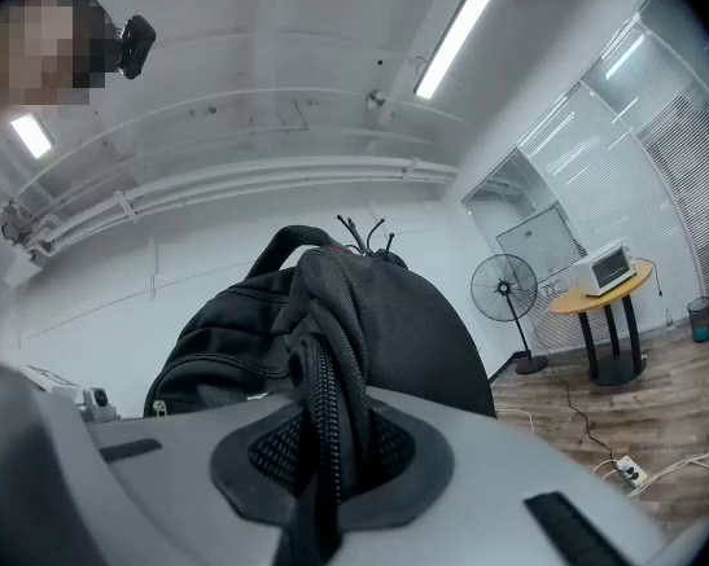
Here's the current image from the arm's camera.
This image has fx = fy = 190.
pixel [467, 132] depth estimate (feet): 7
shallower of pixel [316, 172] and pixel [427, 262]: pixel [316, 172]
sensor-to-pixel [397, 139] distance (feet): 7
pixel [493, 233] z-depth (feet): 8
pixel [467, 132]–pixel [493, 233] distance (feet): 5
pixel [364, 152]/pixel [160, 264] farther from lens: pixel [364, 152]
true distance pixel [160, 264] to pixel [364, 152] (feet): 9
